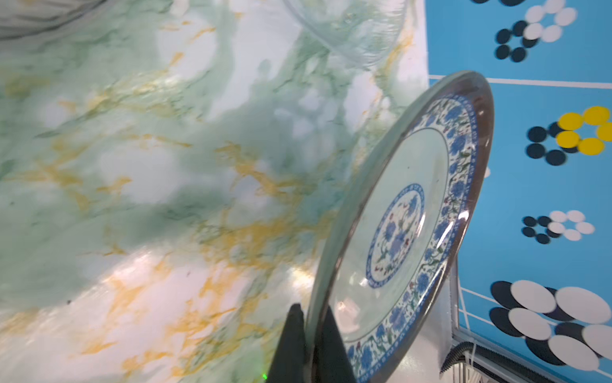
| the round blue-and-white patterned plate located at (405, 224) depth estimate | 0.150 m |
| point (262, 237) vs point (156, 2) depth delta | 0.061 m |
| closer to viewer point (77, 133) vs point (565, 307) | point (77, 133) |
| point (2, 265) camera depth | 0.091 m |
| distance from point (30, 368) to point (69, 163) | 0.072 m |
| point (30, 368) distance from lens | 0.103 m |
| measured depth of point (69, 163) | 0.096 m |
